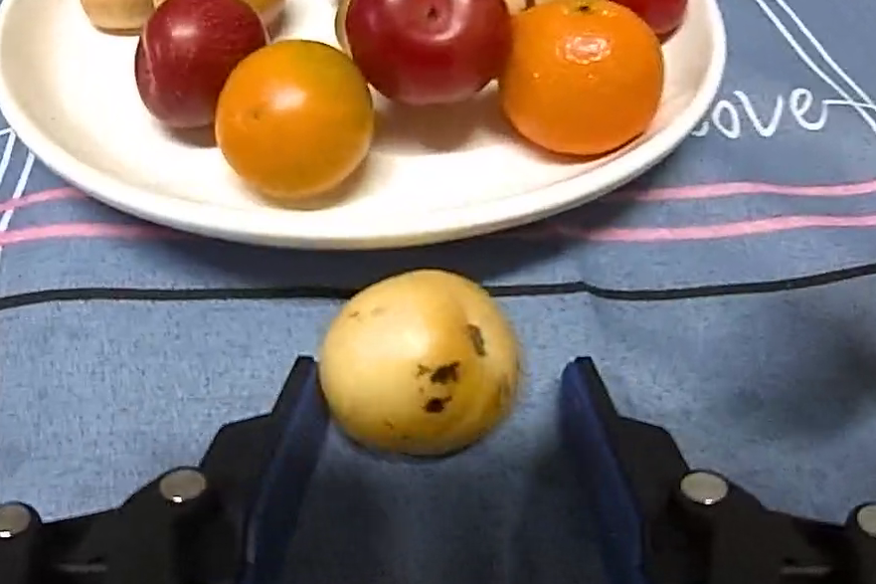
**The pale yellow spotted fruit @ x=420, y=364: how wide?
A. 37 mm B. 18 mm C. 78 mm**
A

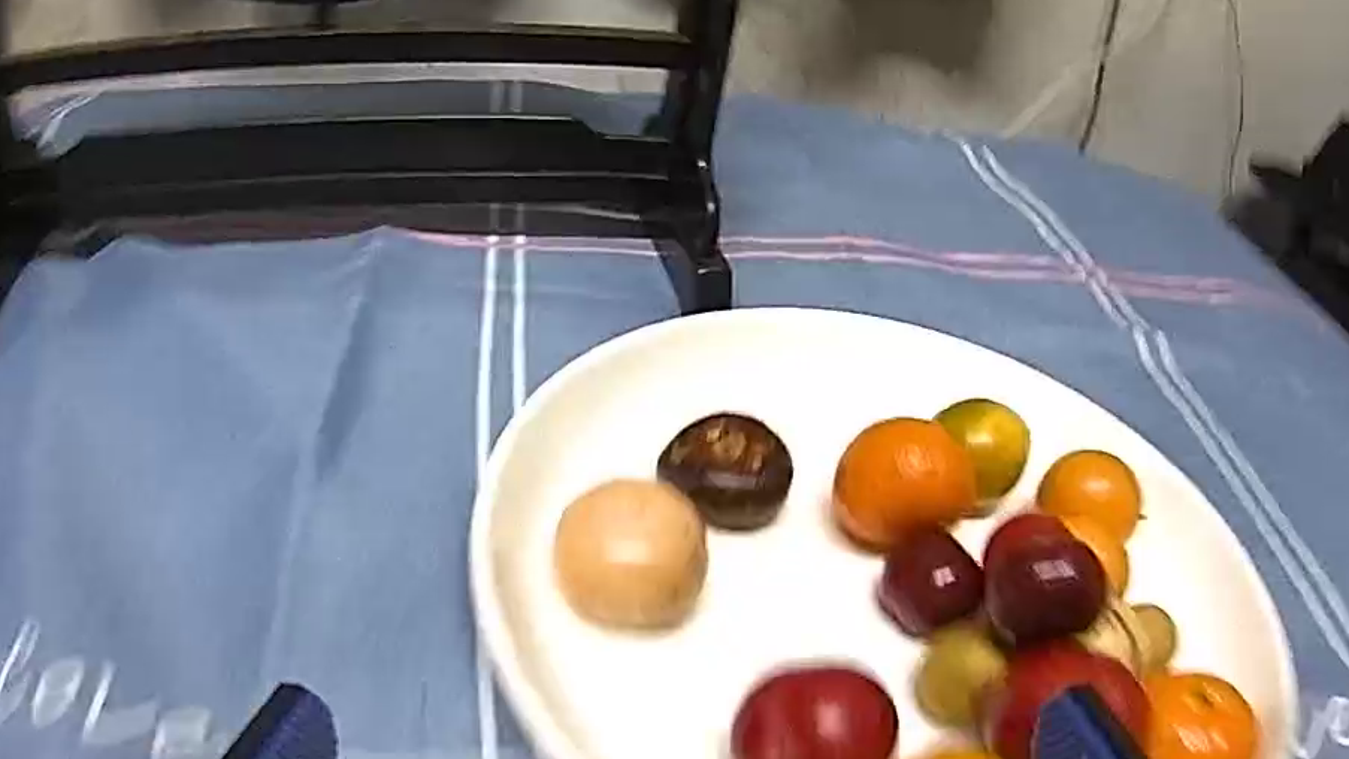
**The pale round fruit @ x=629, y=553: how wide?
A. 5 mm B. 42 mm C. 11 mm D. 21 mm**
B

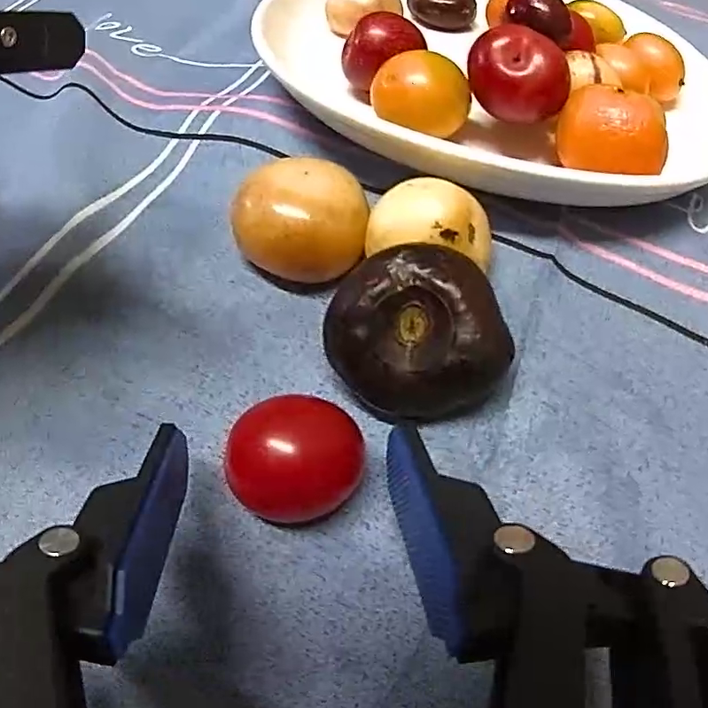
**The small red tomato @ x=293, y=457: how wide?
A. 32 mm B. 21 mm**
A

